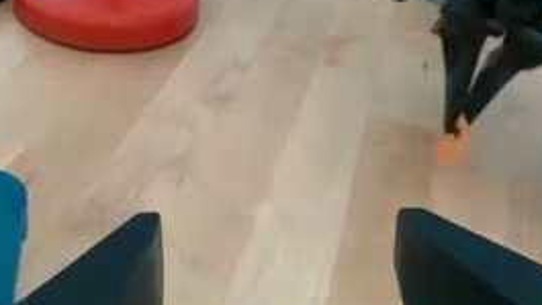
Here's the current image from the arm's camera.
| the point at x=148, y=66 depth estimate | 468 mm |
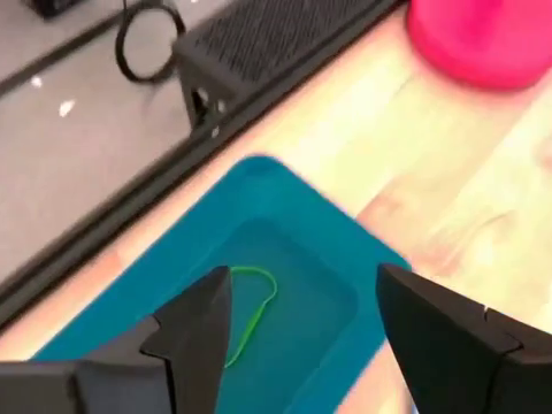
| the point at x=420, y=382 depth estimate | 83 mm |
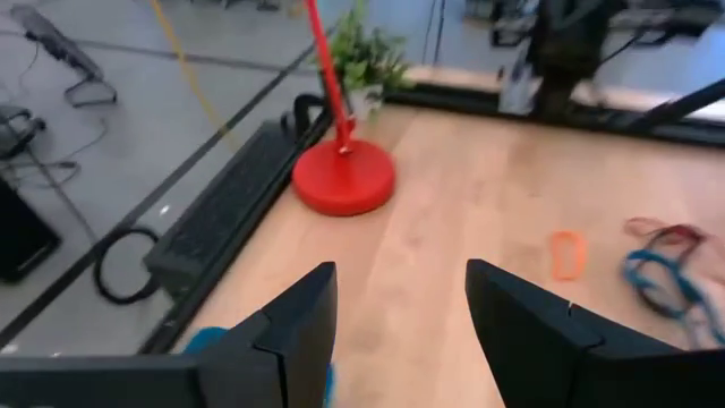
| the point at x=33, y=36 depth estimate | 2288 mm |
